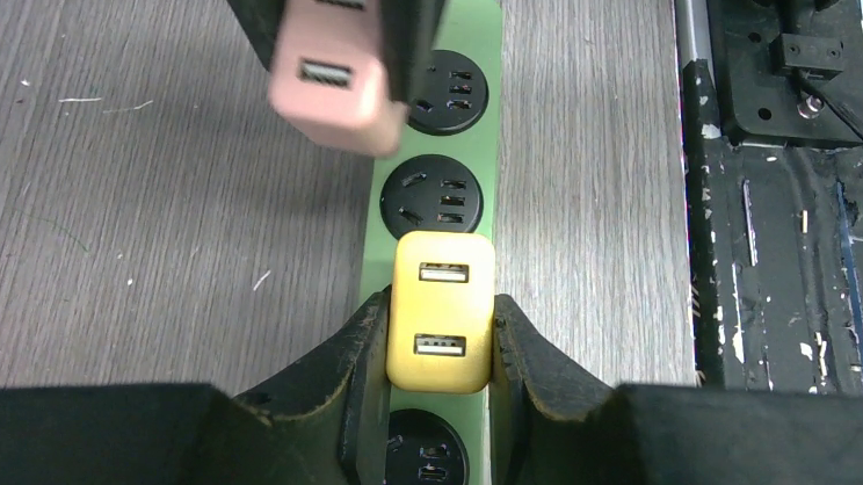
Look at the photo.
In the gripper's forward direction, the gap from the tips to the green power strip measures 4.3 in.
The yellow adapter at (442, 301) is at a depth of 4.8 in.
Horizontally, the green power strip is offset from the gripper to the right.
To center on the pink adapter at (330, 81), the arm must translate left.
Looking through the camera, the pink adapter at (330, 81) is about 4.4 in away.
